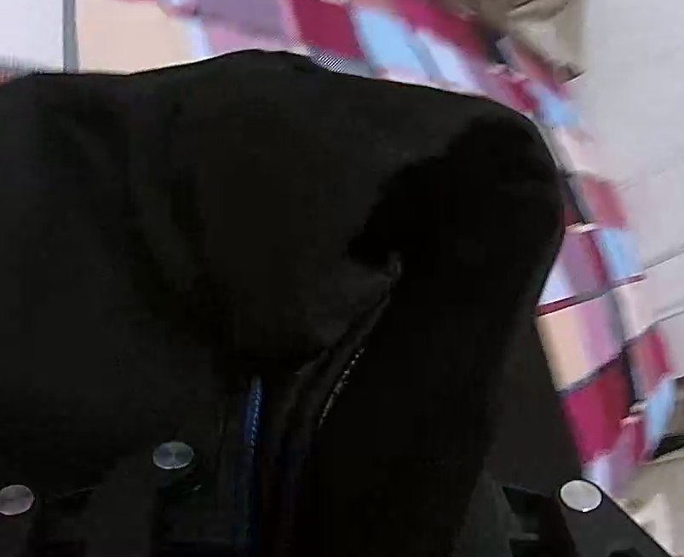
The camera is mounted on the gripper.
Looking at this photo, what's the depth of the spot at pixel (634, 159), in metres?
0.583 m
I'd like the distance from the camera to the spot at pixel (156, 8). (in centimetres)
21.2 cm
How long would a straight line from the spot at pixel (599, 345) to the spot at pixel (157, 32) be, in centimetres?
39.1 cm
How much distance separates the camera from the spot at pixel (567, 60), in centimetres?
56.6 cm
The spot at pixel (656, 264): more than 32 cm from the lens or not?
Yes
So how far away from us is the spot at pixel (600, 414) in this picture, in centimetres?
36.6 cm
